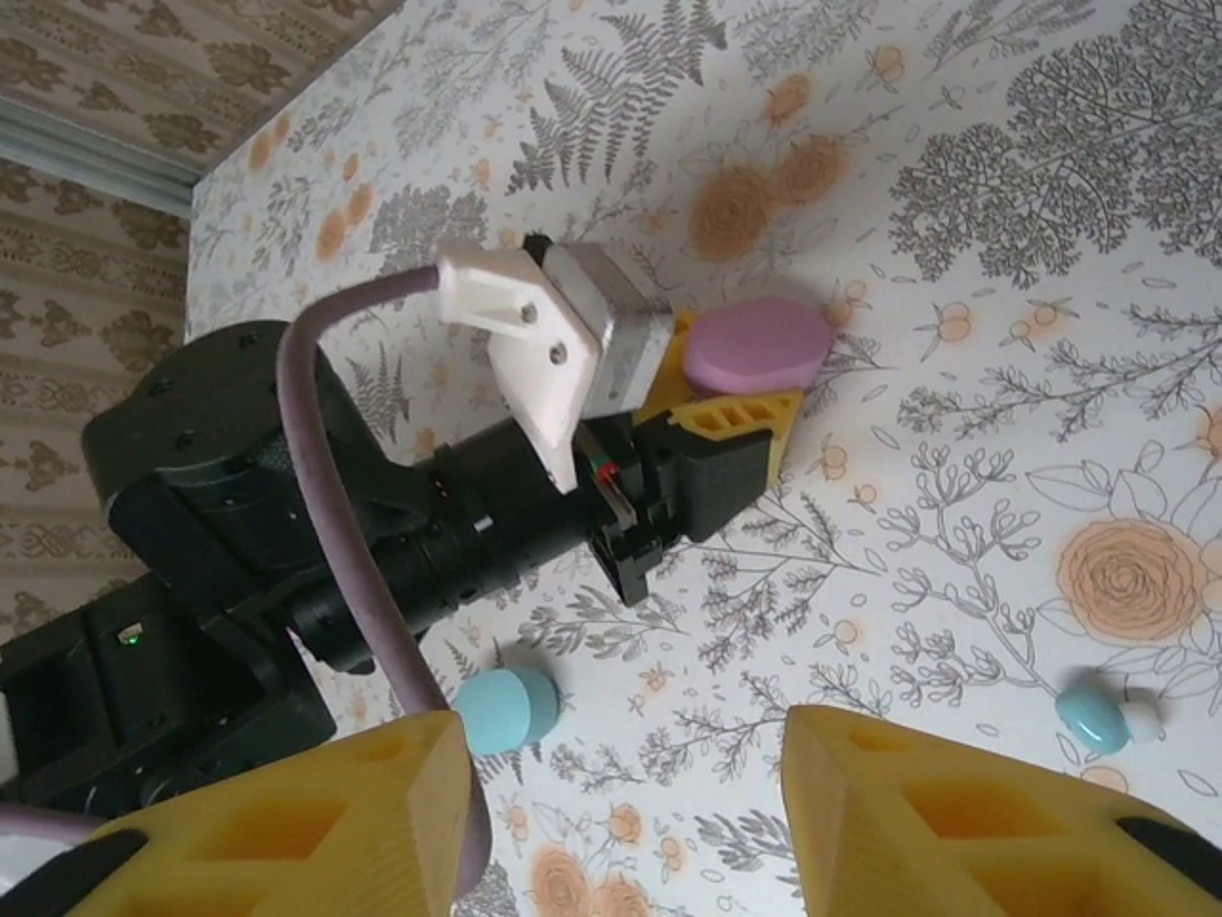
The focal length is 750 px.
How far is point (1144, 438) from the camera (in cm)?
23.8
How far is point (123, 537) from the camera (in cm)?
19.1
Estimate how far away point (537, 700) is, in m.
0.369
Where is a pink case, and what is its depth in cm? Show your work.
Location: (758, 339)
Edge pixels: (686, 345), (831, 345)
Apparent size = 831 - 686 = 145 px
Physical size ≈ 5.7 cm
Distance = focal length * physical size / apparent size = 750 * 5.7 / 145 = 29.5 cm
